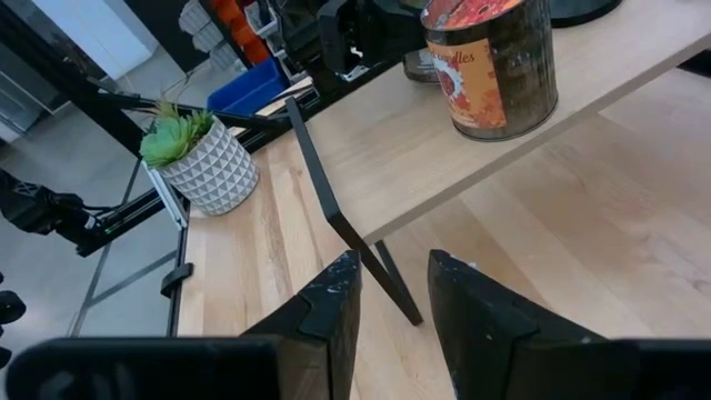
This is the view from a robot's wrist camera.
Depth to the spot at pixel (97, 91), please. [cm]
59.1 centimetres
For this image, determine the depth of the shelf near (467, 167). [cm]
25.7 centimetres
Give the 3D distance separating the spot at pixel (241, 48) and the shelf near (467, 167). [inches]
108.0 inches
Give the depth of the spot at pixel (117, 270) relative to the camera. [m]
2.433 metres
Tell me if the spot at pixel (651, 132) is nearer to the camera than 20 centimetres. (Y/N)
N
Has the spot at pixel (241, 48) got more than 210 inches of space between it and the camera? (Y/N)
N
